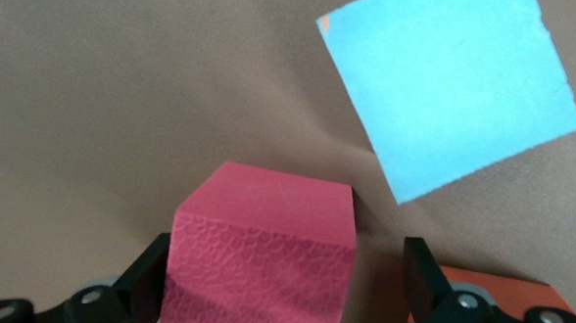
Question: Switching this landscape shot to portrait by rotating it 90 degrees to the right, is the light blue block seen at (445, 56) above or below the red block seen at (264, 244)?
1. above
2. below
Answer: 2. below

Question: After turning the image a quarter turn counterclockwise, would the red block seen at (264, 244) sit above or below the light blue block seen at (445, 56)?
1. above
2. below
Answer: 2. below

